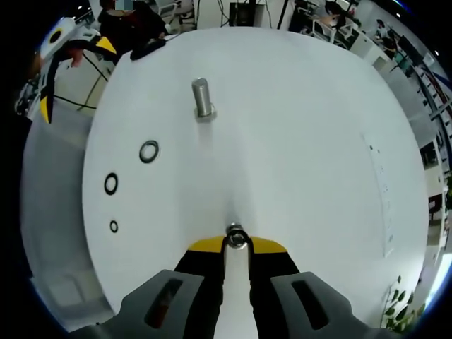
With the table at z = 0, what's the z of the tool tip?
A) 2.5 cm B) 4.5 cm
B

